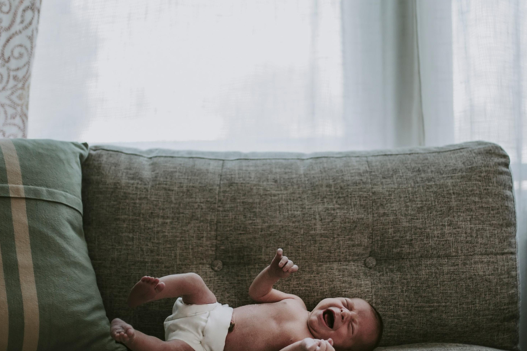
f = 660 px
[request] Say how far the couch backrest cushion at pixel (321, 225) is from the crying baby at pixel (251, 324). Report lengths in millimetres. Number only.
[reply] 208
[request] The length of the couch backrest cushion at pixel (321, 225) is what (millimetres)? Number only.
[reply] 726
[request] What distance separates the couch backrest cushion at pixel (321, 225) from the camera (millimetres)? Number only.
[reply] 1113
